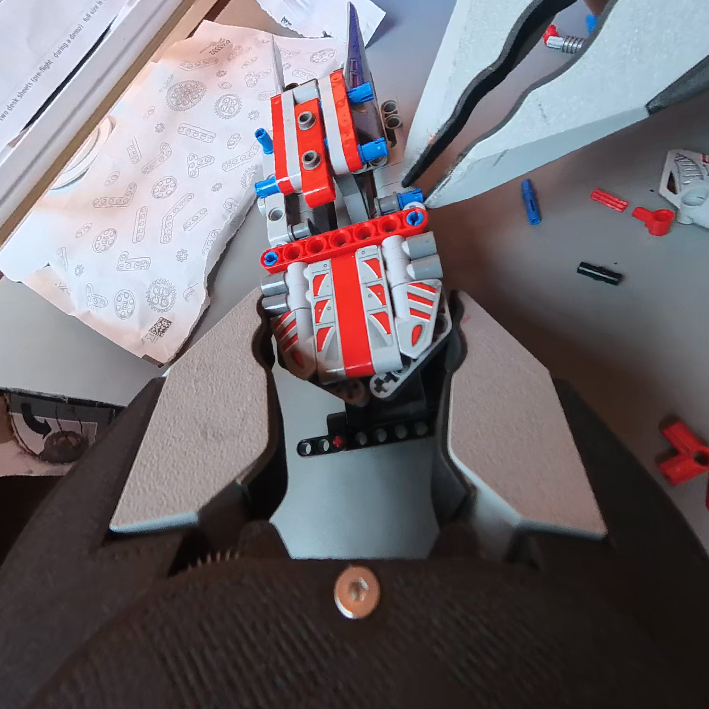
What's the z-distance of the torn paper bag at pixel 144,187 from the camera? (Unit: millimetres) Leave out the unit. 255
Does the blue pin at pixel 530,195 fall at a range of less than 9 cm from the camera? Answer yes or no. no
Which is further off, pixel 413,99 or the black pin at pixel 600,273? pixel 413,99
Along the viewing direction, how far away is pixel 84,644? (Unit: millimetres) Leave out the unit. 49
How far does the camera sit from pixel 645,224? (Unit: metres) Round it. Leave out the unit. 0.16
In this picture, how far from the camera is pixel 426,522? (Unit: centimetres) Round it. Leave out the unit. 15
